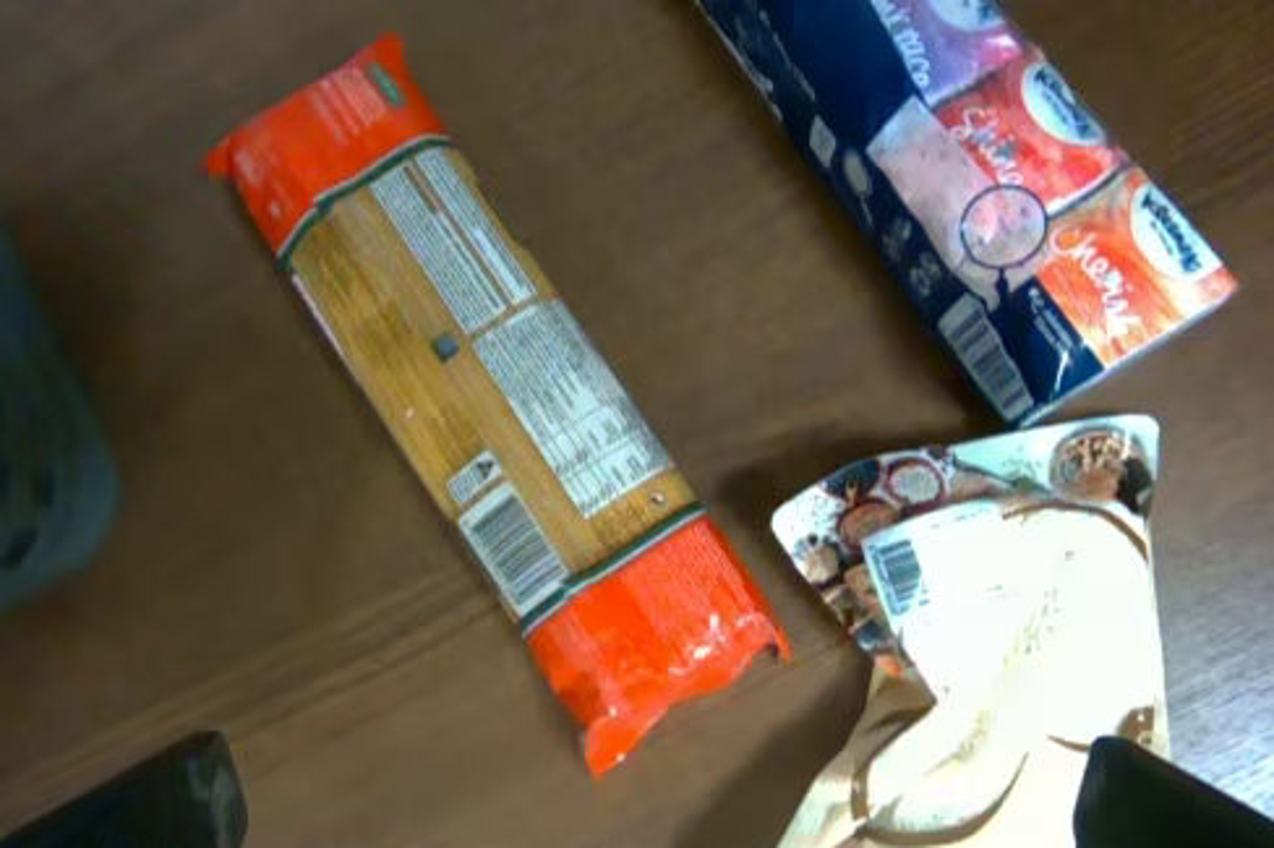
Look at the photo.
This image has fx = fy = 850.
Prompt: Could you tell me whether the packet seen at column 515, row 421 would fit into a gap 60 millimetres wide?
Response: No

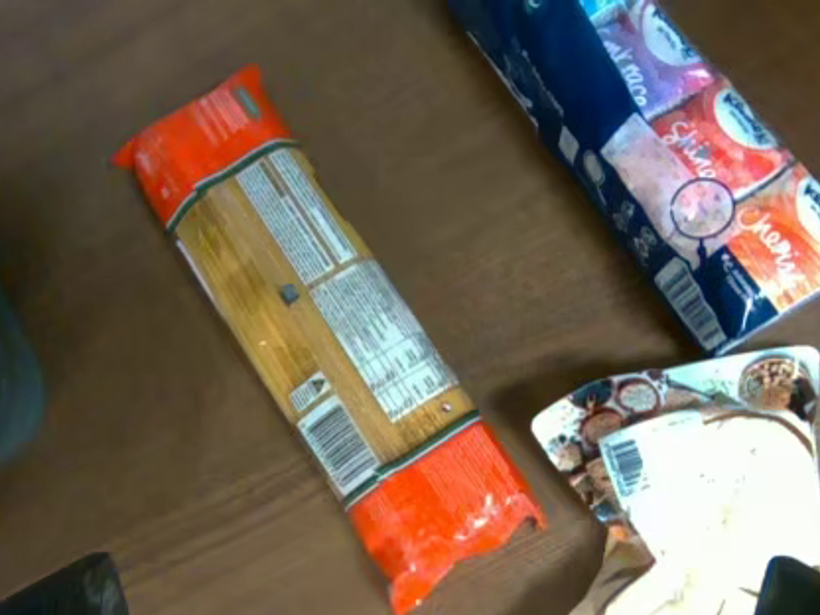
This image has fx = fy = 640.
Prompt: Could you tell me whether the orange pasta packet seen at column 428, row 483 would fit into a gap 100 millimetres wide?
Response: Yes

